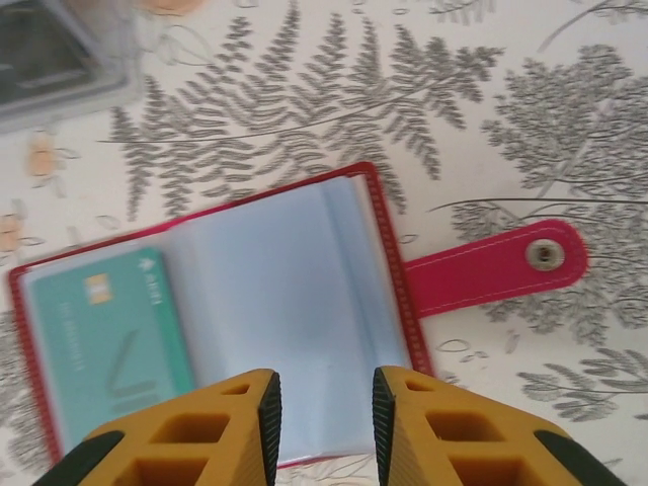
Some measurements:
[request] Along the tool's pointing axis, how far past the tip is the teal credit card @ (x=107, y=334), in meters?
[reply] It's 0.056 meters.
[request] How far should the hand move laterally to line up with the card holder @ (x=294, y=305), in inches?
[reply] I'd say 0.5 inches to the left.
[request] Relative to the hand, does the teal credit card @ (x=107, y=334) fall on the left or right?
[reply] Confirmed: left.
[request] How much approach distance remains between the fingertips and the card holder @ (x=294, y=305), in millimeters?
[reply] I'd say 60 millimeters.
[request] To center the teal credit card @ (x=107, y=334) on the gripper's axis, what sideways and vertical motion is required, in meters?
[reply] Move the gripper 0.087 meters to the left and 0.031 meters down.
